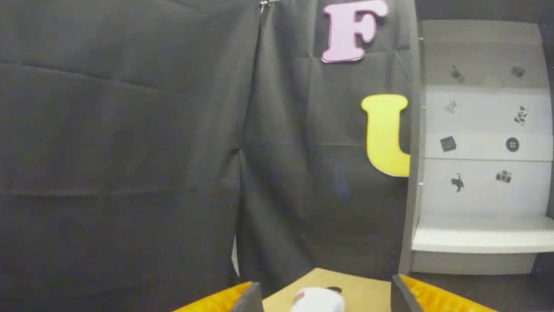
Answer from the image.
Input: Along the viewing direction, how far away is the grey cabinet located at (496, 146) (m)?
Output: around 0.576m
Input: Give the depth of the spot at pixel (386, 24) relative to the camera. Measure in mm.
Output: around 937mm
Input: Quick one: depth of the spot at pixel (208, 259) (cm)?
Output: around 104.5cm
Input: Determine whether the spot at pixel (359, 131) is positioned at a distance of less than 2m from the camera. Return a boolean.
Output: true
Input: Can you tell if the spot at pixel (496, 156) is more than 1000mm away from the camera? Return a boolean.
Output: false
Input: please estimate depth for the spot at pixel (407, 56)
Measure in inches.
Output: around 34.9in
